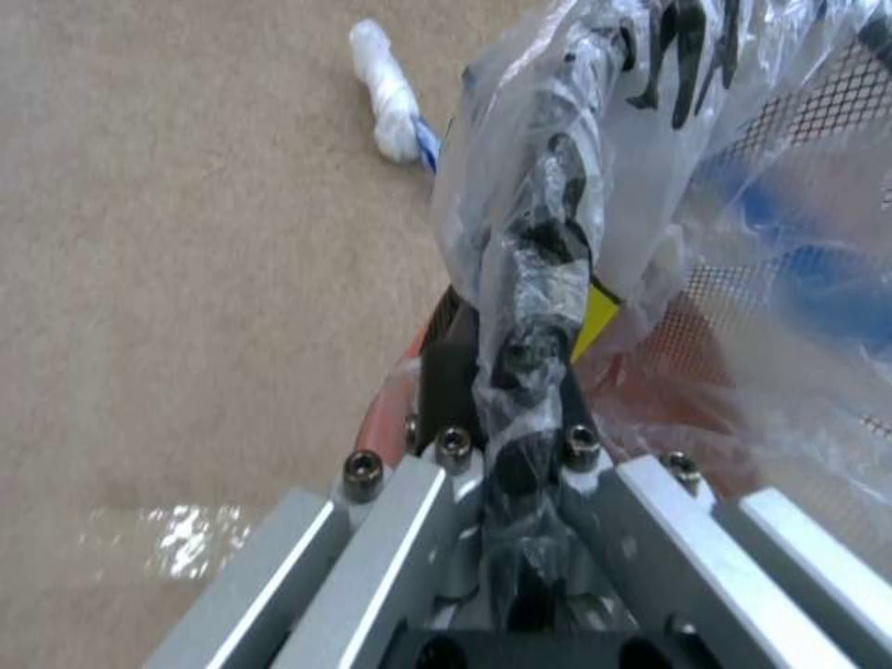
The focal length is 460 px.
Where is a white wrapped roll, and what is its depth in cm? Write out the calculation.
Position in the image: (390, 93)
Opposite edges: (368, 96), (408, 84)
Span in the image = √((408 - 368)² + (96 - 84)²) = 42 px
Actual span ≈ 4.8 cm
Depth = focal length · actual span / span in the image = 460 · 4.8 / 42 = 52.6 cm
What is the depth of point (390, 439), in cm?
11.9
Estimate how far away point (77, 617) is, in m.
0.350
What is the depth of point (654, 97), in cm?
10.3
